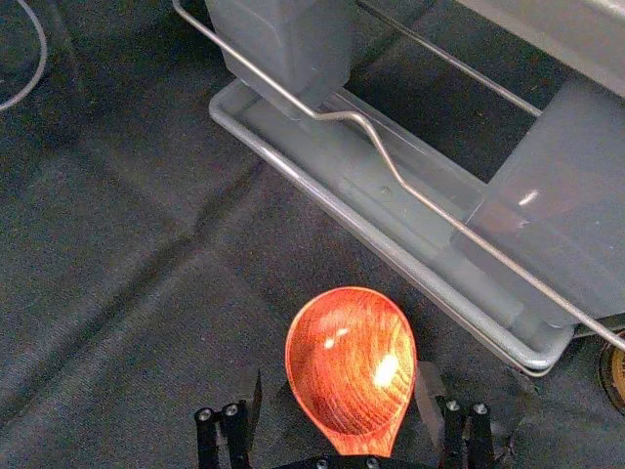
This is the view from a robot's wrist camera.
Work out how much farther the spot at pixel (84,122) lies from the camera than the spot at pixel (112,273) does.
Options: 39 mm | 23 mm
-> 39 mm
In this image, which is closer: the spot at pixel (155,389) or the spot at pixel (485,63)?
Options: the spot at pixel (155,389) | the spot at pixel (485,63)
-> the spot at pixel (155,389)
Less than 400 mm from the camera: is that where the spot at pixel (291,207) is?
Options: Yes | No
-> Yes
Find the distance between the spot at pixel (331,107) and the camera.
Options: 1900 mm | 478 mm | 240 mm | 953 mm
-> 240 mm
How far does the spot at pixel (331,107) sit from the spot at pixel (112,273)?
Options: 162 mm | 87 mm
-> 162 mm
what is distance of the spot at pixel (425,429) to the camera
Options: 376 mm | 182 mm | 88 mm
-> 182 mm
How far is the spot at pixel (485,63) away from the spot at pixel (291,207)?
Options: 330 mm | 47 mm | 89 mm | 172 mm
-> 172 mm
